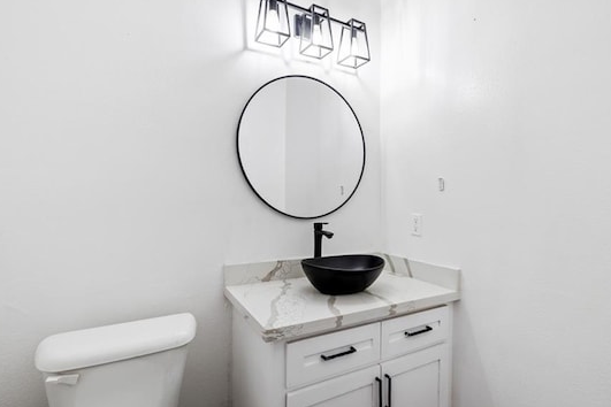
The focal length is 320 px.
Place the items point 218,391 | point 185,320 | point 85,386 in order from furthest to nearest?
point 218,391 → point 185,320 → point 85,386

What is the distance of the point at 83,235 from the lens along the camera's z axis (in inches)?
51.1

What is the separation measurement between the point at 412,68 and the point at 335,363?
4.98 ft

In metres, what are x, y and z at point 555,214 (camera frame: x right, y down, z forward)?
(0.89, 0.04, 1.11)

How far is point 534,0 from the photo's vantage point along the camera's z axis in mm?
1198

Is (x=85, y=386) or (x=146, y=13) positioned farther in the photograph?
(x=146, y=13)

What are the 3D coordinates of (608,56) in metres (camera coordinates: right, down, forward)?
(0.95, -0.46, 1.00)

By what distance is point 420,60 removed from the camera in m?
1.69

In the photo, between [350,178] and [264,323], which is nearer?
[264,323]

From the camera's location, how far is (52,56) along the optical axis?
1268 millimetres

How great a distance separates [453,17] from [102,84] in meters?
1.58

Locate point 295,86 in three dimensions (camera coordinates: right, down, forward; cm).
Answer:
(-5, -62, 173)

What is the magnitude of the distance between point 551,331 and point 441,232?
582 mm

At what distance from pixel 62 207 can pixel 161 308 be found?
561 millimetres

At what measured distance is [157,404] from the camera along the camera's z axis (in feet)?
3.77

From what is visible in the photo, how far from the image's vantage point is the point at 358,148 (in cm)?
189

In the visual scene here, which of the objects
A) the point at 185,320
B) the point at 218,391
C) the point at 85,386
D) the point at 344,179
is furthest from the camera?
the point at 344,179

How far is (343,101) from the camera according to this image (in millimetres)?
1859

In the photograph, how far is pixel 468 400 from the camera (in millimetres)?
1396

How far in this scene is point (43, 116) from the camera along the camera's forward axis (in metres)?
1.25

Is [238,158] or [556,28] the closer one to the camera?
[556,28]

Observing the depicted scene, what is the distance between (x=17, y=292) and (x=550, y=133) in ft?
6.61

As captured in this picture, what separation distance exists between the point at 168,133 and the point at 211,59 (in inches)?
16.3
